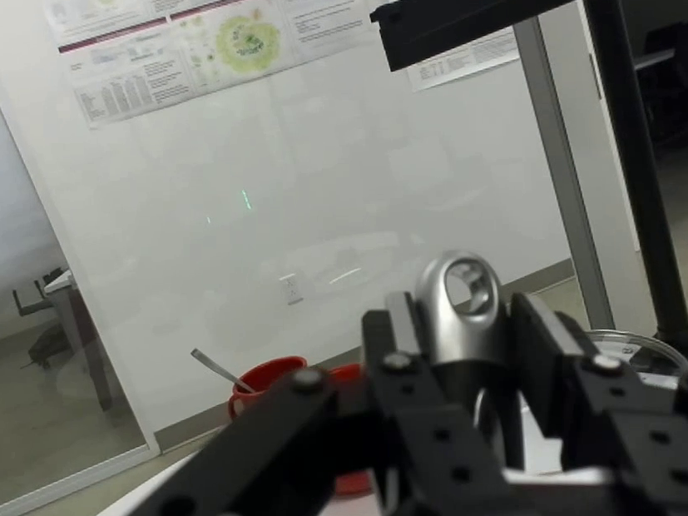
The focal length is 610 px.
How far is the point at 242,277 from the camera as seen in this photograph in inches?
105.43

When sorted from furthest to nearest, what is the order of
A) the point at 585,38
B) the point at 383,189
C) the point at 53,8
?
the point at 383,189
the point at 53,8
the point at 585,38

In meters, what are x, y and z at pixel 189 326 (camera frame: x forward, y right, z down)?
(2.652, -0.670, 0.298)

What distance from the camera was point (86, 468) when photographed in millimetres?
2673

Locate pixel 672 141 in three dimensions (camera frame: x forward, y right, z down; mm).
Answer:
(4770, 2568, -914)

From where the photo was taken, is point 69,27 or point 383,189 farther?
point 383,189

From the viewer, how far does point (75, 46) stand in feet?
7.739

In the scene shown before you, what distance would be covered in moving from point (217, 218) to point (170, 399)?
825 mm

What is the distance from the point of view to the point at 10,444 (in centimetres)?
258.7

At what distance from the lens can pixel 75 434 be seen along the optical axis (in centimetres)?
265.3

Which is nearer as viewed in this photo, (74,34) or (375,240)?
(74,34)

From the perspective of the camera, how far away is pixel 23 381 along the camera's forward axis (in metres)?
2.567

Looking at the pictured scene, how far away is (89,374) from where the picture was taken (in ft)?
8.649

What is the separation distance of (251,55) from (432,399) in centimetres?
259.5

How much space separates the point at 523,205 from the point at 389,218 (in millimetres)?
691

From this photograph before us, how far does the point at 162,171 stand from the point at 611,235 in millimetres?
1950

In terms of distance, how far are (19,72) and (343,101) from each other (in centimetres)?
126.8

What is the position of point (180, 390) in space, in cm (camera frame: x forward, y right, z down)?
(269.6, -71.9, 58.6)

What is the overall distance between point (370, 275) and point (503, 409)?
2.683m

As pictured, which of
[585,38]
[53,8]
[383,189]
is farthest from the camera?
[383,189]

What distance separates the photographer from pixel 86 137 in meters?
2.420

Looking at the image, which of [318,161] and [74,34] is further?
[318,161]

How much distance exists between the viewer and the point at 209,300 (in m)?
2.656
